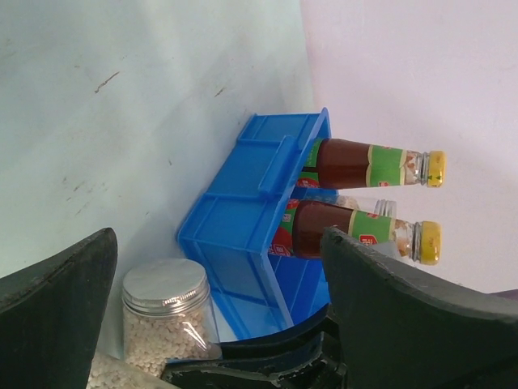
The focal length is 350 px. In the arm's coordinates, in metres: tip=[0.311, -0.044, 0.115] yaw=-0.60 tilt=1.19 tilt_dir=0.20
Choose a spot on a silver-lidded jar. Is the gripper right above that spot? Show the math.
Silver-lidded jar: at (168, 316)
Going straight down, the gripper lands at: (61, 213)
Offset right in the image ~ 0.039 m
Offset up in the image ~ -0.070 m
Image right, in the arm's axes = (cos(yaw), sin(yaw)) = (cos(-0.60), sin(-0.60)) = (0.825, -0.565)
Image up, in the arm's axes = (-sin(yaw), cos(yaw)) = (0.565, 0.825)
Move = offset right * image right + offset up * image up = 0.039 * (0.825, -0.565) + (-0.070) * (0.565, 0.825) = (-0.007, -0.080) m
Target = tip + move = (0.311, -0.044) + (-0.007, -0.080) = (0.304, -0.124) m
Length of the move = sqrt((-0.007)**2 + (-0.080)**2) = 0.080 m
Lined up (within 0.02 m)? 0.080 >= 0.02, so no
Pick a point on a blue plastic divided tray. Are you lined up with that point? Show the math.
Blue plastic divided tray: at (269, 288)
Going straight down, the gripper lands at: (61, 213)
Offset right in the image ~ 0.125 m
Offset up in the image ~ -0.076 m
Image right, in the arm's axes = (cos(yaw), sin(yaw)) = (cos(-0.60), sin(-0.60)) = (0.825, -0.565)
Image up, in the arm's axes = (-sin(yaw), cos(yaw)) = (0.565, 0.825)
Move = offset right * image right + offset up * image up = 0.125 * (0.825, -0.565) + (-0.076) * (0.565, 0.825) = (0.060, -0.133) m
Target = tip + move = (0.311, -0.044) + (0.060, -0.133) = (0.371, -0.177) m
Length of the move = sqrt(0.060**2 + (-0.133)**2) = 0.146 m
Lined up (within 0.02 m)? 0.146 >= 0.02, so no
